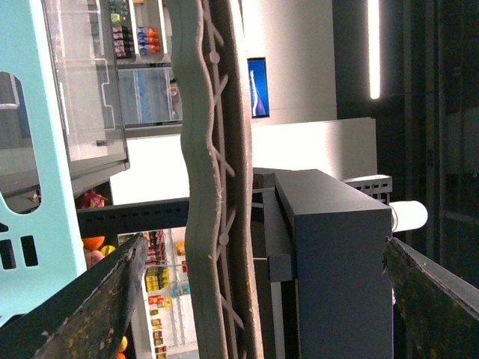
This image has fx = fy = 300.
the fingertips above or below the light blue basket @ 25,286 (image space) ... above
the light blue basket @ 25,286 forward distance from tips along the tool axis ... 7.8 centimetres
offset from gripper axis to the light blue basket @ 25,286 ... 17.1 centimetres left, then 11.2 centimetres down
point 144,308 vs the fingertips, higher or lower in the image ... lower
